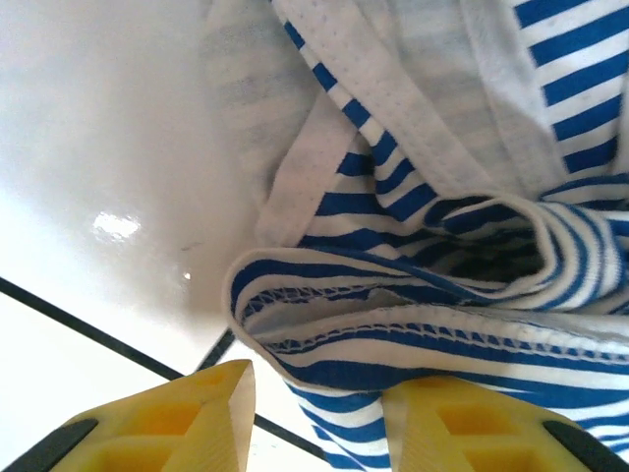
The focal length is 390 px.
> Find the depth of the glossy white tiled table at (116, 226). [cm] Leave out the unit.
10
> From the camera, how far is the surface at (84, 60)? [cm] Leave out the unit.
8
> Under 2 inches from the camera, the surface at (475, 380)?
no
